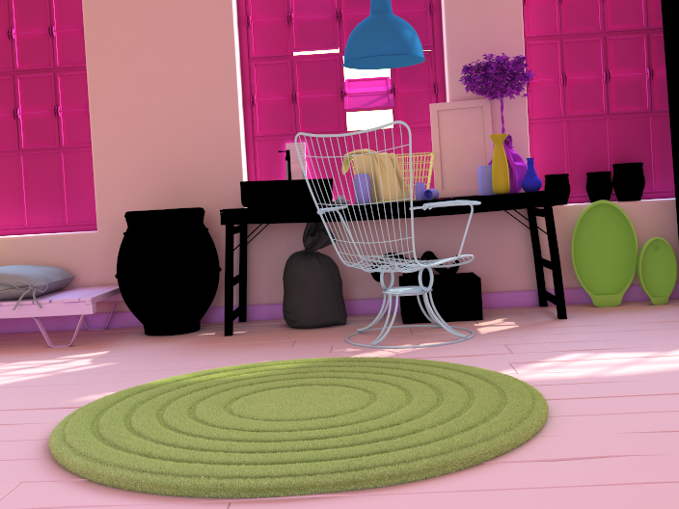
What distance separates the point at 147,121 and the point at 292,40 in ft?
3.98

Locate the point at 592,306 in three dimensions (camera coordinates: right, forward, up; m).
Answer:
(1.75, 5.95, -0.36)

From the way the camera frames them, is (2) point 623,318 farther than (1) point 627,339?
Yes

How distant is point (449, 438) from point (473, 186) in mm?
3360

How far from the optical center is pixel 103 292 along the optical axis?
18.8ft

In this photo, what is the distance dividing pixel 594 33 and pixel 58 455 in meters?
4.87

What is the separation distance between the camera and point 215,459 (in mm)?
2703

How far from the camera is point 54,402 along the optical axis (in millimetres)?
3864

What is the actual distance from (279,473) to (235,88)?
160 inches

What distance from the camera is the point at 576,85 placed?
20.4 feet

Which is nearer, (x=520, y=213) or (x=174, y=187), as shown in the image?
(x=520, y=213)

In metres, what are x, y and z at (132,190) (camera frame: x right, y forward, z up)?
(-1.50, 6.18, 0.47)

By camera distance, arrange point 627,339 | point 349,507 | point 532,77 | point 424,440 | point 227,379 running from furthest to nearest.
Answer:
point 532,77, point 627,339, point 227,379, point 424,440, point 349,507

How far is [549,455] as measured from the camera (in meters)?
2.72

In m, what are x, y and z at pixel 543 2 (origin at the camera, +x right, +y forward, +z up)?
(1.49, 6.18, 1.84)

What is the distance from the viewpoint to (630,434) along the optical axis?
9.52 ft

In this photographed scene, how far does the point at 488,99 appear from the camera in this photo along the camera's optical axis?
19.3 feet

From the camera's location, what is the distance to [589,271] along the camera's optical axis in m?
6.03

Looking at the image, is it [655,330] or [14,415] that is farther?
[655,330]

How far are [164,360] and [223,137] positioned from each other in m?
1.96

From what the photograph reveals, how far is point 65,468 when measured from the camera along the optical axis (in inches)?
113

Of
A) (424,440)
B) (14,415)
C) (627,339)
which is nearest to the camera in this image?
(424,440)

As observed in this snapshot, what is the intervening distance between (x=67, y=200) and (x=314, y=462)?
14.5 feet
